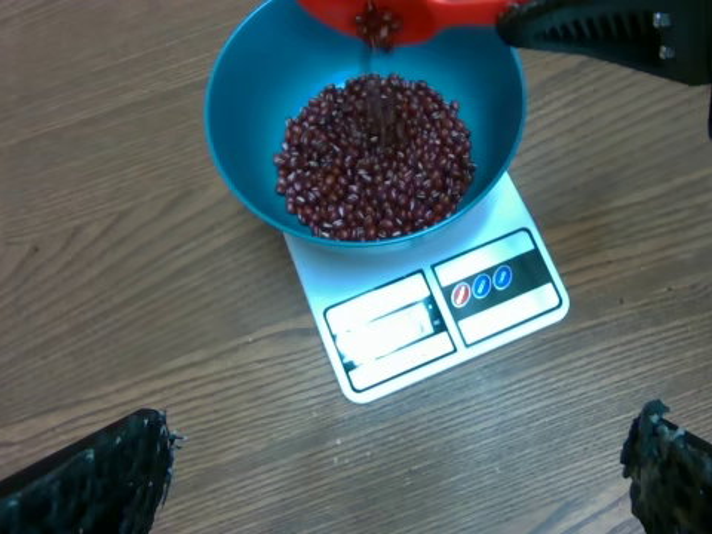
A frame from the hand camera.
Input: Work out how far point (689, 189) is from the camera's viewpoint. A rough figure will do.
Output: The camera is 31 centimetres from point (689, 189).
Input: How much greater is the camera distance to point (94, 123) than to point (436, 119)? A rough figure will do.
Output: Something like 9 centimetres.
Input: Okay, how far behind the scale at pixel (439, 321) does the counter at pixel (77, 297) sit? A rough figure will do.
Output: Roughly 6 centimetres.
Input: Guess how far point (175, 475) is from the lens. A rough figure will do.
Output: The depth is 31 centimetres.
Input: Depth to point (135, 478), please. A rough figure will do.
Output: Maybe 9 centimetres.
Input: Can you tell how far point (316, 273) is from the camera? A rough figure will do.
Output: It's about 31 centimetres away.
